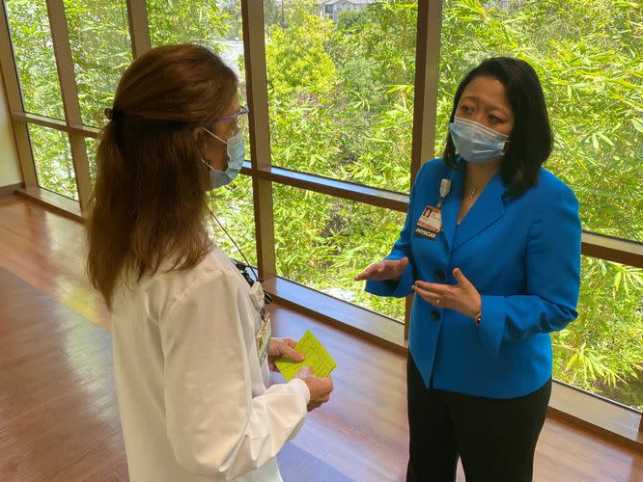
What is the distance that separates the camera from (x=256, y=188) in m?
3.65

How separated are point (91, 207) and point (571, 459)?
7.23 feet

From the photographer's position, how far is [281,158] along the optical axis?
161 inches

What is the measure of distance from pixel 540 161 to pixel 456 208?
243 mm

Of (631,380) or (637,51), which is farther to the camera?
(631,380)

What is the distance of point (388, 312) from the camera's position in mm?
3865

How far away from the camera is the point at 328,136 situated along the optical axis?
3.86 meters

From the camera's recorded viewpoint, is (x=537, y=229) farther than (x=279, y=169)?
No

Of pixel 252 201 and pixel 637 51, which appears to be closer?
pixel 637 51

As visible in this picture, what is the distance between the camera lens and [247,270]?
1238 mm

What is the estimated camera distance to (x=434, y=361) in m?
1.44

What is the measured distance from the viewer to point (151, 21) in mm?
4551

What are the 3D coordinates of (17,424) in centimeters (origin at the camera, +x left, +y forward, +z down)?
(146, 257, 88)

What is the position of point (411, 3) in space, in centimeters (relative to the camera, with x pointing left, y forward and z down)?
(-52, 305, -138)

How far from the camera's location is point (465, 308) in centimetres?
127

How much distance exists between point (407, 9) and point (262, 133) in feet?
3.97

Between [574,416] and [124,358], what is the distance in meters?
2.19

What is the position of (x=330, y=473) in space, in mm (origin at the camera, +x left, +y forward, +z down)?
(-39, 2230, 980)

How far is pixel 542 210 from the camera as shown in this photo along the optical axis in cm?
128

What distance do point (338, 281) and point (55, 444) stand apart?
2322 millimetres

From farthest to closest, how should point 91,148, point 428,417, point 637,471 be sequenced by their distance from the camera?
point 91,148, point 637,471, point 428,417

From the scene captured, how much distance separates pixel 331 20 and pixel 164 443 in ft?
10.3

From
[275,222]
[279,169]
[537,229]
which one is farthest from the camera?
[275,222]
